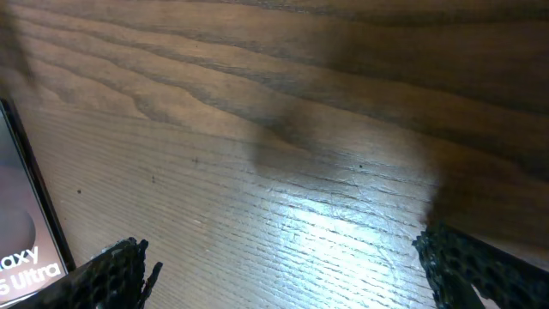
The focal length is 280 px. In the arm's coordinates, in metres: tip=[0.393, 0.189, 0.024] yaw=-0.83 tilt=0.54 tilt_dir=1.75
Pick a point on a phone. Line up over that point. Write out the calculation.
Phone: pixel (37, 261)
Where the gripper would land: (306, 220)
Error right in the picture ≈ -0.225 m
Error up in the picture ≈ -0.074 m
Picture right, in the arm's axes = (cos(yaw), sin(yaw)) = (cos(-0.83), sin(-0.83)) = (0.675, -0.738)
Picture up, in the arm's axes = (-sin(yaw), cos(yaw)) = (0.738, 0.675)
Move = error right × picture right + error up × picture up = -0.225 × (0.675, -0.738) + (-0.074) × (0.738, 0.675) = (-0.206, 0.116) m
New position = tip + move = (0.393, 0.189) + (-0.206, 0.116) = (0.187, 0.305) m
Distance to move = √((-0.206)² + 0.116²) = 0.236 m
Lined up before moving (within 0.02 m)? 0.236 ≥ 0.02, so no
